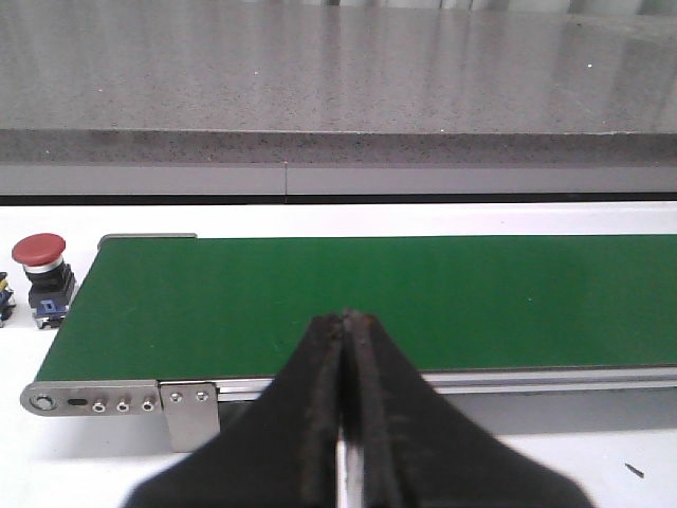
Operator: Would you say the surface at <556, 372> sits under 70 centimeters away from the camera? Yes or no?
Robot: Yes.
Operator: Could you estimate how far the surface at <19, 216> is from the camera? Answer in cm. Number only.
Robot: 57.6
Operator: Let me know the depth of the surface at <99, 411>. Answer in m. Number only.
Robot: 0.317
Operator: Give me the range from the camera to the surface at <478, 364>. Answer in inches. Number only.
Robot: 13.4
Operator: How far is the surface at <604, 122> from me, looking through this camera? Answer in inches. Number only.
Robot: 24.1
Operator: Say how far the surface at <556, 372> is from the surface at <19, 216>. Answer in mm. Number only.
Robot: 557
